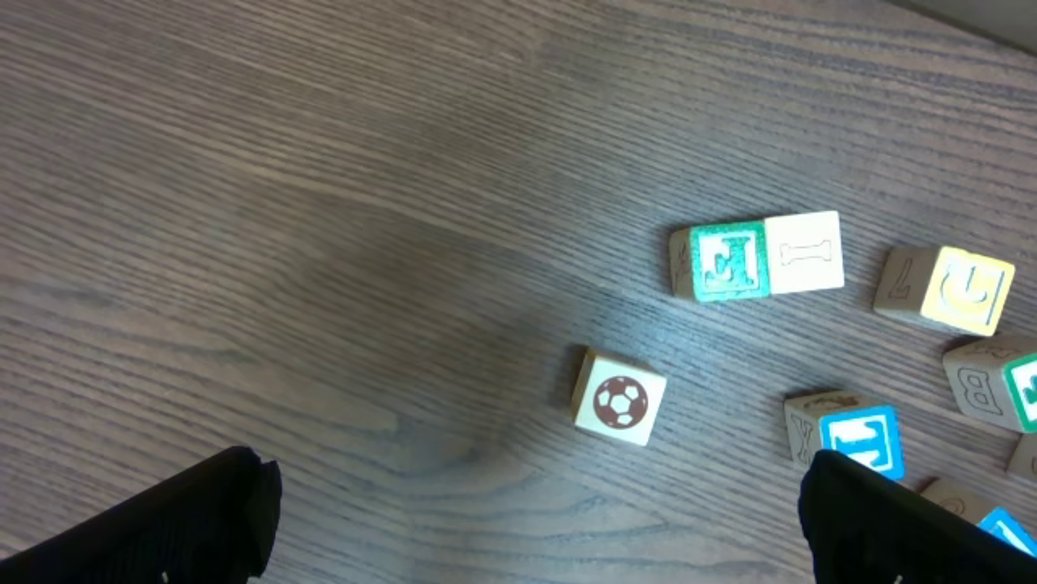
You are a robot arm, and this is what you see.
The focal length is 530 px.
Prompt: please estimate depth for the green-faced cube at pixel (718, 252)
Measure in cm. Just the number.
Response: 20.9

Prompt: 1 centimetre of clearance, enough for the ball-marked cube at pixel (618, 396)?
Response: No.

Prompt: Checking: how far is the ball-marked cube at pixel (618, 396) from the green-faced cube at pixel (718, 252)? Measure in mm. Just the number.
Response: 70

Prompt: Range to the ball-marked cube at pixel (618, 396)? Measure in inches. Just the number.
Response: 8.3

